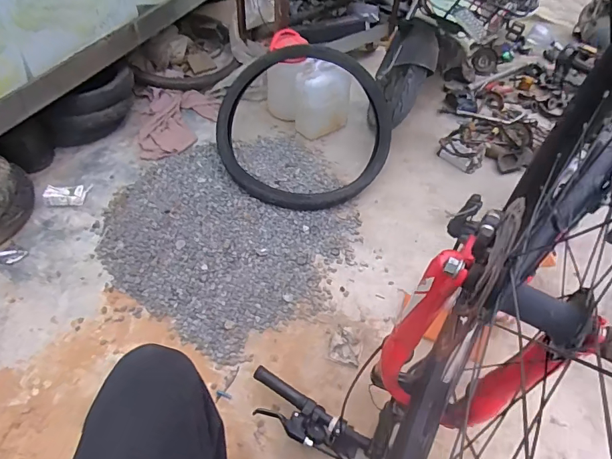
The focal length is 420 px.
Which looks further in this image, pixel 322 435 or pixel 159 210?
pixel 159 210

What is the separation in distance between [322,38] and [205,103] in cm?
61.0

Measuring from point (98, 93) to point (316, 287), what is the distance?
0.970 metres

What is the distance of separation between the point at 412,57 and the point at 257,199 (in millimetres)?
671

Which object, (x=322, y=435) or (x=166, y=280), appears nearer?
(x=322, y=435)

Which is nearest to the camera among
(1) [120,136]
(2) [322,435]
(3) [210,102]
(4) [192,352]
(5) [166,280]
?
(2) [322,435]

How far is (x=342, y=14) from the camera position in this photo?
184.0 cm

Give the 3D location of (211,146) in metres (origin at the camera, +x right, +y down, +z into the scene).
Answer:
(-0.335, -0.292, 1.486)

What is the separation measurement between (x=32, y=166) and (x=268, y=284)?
2.664 ft

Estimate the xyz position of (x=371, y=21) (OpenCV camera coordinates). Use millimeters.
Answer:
(283, -896, 1812)

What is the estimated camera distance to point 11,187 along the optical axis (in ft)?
3.657

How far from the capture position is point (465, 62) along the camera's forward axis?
183.4 cm

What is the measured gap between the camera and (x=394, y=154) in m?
1.454

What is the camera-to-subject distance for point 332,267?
119.3 centimetres

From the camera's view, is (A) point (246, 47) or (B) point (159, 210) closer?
(B) point (159, 210)

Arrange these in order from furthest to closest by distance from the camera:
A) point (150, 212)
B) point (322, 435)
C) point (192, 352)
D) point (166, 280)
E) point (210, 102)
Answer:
point (210, 102) > point (150, 212) > point (166, 280) > point (192, 352) > point (322, 435)

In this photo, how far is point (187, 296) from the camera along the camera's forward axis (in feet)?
3.604

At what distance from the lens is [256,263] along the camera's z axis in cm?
117.8

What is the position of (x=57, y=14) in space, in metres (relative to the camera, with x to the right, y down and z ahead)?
(-0.685, -0.592, 1.149)

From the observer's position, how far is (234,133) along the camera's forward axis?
1.562m

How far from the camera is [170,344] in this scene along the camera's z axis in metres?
1.027

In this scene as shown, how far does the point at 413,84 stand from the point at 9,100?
1.170 m

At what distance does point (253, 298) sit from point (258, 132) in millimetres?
718
